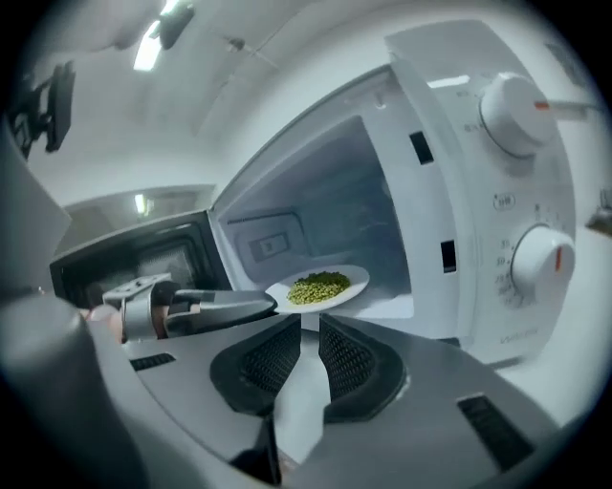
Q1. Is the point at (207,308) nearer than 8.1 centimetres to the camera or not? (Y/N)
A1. N

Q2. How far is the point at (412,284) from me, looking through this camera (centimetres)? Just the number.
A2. 10.0

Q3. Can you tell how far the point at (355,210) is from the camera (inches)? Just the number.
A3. 14.0

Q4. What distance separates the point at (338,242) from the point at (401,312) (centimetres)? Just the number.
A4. 30.4

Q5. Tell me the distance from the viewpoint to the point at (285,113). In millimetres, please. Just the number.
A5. 1249

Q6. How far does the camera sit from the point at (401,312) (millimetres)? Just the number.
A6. 114

